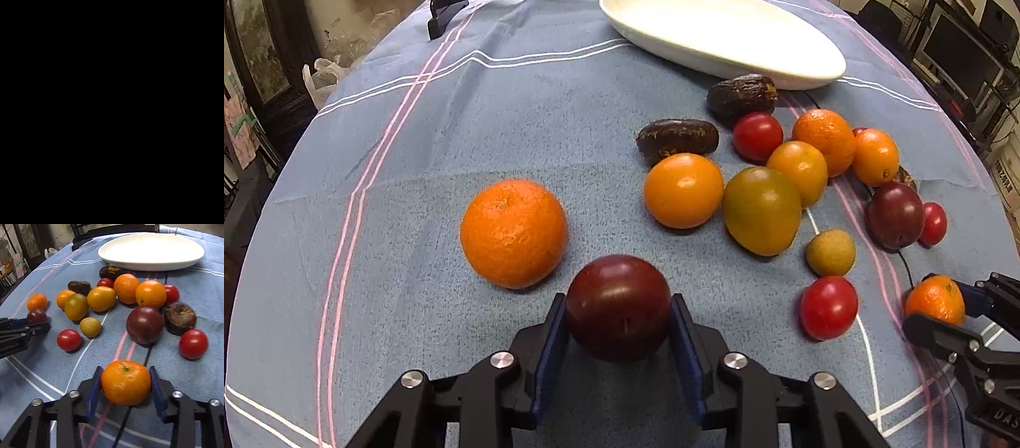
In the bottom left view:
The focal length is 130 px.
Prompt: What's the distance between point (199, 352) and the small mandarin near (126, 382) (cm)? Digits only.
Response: 7.7

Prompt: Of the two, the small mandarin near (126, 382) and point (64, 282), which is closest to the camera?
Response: small mandarin near (126, 382)

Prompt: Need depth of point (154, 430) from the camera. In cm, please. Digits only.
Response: 9.1

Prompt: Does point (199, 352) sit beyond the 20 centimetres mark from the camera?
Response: No

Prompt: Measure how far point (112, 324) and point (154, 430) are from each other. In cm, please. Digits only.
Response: 13.6

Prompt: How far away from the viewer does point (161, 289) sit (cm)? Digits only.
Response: 13.5

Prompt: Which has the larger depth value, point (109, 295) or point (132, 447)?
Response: point (109, 295)

